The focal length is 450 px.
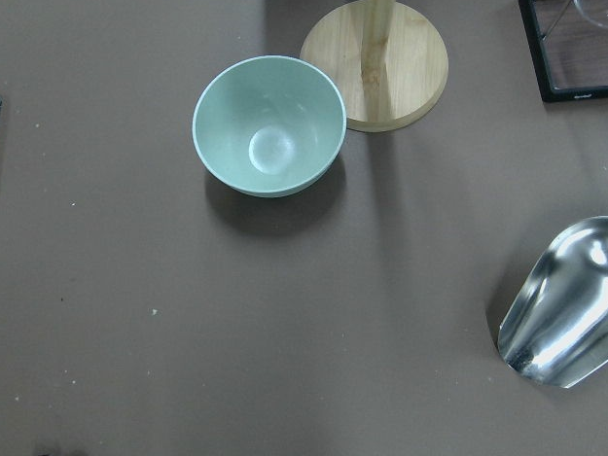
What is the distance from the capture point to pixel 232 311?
40.2cm

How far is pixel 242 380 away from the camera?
0.385 meters

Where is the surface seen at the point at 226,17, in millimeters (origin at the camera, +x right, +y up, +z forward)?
(-85, 230, 489)

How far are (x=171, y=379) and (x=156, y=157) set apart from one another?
21.2cm

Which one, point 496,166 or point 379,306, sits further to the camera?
point 496,166

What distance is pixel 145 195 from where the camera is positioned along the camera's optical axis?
1.435ft

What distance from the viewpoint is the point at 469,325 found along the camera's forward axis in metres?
0.386

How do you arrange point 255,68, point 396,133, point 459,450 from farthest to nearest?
point 396,133 > point 255,68 > point 459,450

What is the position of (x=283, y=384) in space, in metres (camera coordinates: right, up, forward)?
(-0.017, -0.133, 0.382)

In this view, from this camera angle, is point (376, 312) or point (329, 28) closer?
point (376, 312)

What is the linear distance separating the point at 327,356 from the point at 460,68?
1.027ft

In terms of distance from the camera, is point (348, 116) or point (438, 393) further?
point (348, 116)

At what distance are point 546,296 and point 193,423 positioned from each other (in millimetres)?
310

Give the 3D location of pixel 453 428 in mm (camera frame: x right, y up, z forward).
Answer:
(122, -163, 365)

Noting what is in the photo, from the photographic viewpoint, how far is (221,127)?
0.417m

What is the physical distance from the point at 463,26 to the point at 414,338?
0.325m

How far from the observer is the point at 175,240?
42.3 cm

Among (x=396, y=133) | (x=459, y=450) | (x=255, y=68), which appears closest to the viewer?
(x=459, y=450)

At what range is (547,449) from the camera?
14.02 inches

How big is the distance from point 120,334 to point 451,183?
0.334 m

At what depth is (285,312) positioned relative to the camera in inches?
15.70

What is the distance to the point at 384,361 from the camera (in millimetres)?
382

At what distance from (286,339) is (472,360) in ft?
0.518
